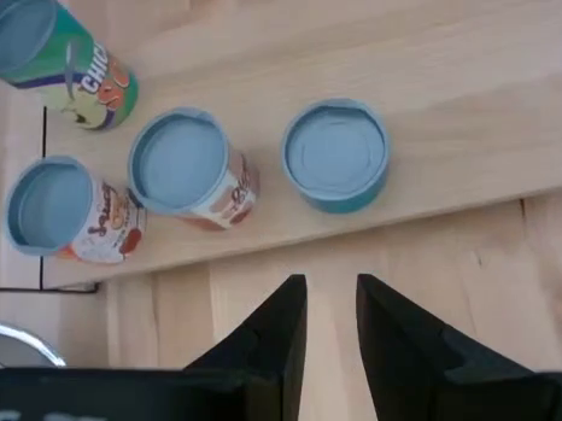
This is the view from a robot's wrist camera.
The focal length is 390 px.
> The sauce can at (194,182) sits on which side of the fingers, left or right?
Left.
> In the end effector frame, what up/down move lines me up with the chicken-soup can at (33,47) (inches)? Roughly is fine.
3 inches up.
> so is the chicken-soup can at (33,47) left of the tool tip or what
(Y/N)
Y.
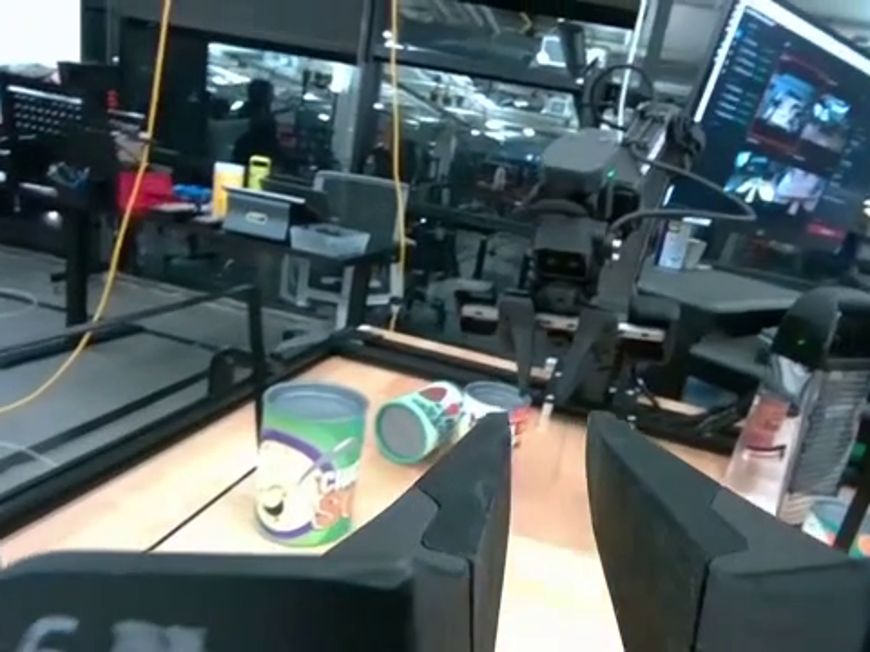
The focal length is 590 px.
> The can at (314,410) sits on which side of the fingers, left or right?
Left.
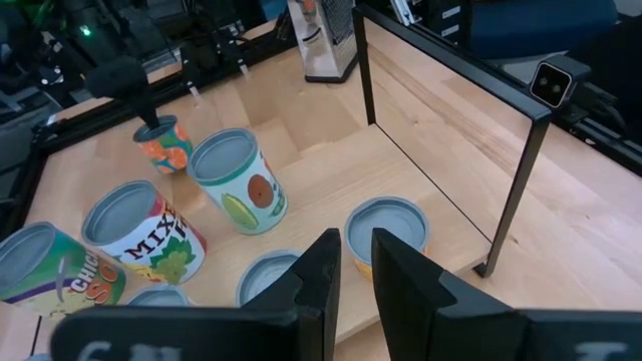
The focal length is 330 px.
> The can at (134,227) sits on which side of the fingers, left or right?
Left.
